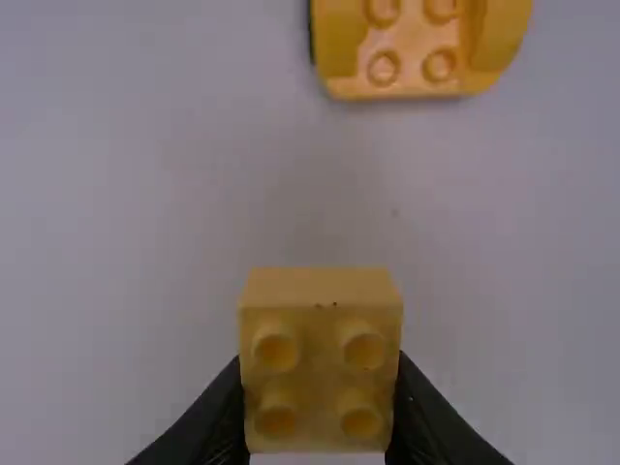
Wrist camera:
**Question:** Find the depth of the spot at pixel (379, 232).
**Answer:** 14 centimeters.

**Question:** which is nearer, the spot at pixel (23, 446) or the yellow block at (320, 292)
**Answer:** The yellow block at (320, 292).

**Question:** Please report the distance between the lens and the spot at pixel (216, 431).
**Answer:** 6 centimeters.

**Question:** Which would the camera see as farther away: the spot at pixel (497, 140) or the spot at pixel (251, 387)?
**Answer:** The spot at pixel (497, 140).

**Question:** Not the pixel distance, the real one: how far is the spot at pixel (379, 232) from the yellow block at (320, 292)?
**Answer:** 7 centimeters.

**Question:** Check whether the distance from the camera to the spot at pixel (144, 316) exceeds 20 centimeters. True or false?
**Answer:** False.

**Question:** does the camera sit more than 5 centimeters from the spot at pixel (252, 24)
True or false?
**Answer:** True.

